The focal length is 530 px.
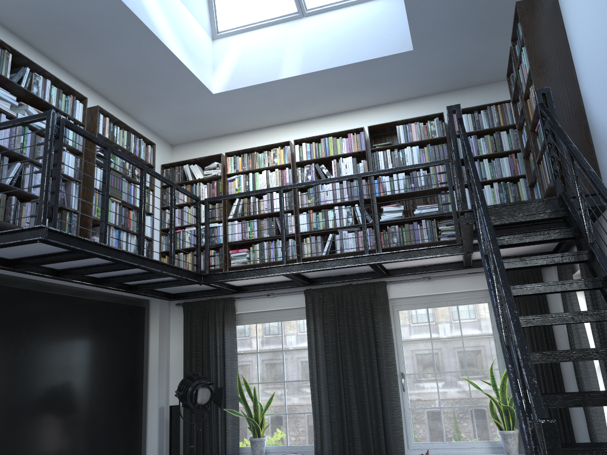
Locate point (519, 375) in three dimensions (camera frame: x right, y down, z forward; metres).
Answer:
(0.78, 0.61, 1.89)

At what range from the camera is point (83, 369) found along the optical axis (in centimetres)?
506

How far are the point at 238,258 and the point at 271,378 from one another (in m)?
1.43

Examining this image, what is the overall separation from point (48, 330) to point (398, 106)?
4440 mm

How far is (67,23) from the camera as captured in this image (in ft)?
15.0

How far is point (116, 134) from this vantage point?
551 centimetres

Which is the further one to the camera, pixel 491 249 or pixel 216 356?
pixel 216 356

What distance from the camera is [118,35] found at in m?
4.79

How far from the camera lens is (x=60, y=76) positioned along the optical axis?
5.17 m

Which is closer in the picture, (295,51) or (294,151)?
(295,51)

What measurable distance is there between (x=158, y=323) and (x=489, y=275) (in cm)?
442

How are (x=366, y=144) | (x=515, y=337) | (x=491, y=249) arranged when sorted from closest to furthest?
(x=515, y=337) < (x=491, y=249) < (x=366, y=144)

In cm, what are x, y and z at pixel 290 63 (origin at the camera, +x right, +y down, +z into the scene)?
(-14, -156, 570)

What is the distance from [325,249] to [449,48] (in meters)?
2.47

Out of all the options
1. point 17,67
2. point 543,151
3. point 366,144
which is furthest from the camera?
point 366,144

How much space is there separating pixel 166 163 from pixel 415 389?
4.13m

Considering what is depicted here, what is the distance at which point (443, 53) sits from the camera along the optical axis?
5399 mm

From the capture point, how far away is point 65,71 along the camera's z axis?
17.3 ft

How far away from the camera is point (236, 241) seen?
6.16 meters

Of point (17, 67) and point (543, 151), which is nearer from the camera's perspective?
point (543, 151)

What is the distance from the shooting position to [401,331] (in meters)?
5.76

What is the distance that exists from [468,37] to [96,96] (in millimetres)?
3927

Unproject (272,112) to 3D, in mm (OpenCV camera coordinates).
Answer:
(-373, -1143, 6411)
